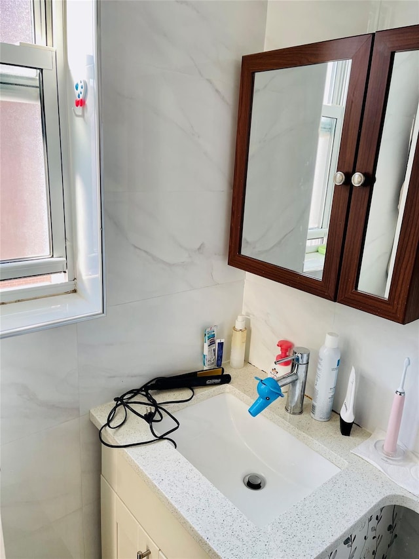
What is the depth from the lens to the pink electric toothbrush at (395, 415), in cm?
105.8
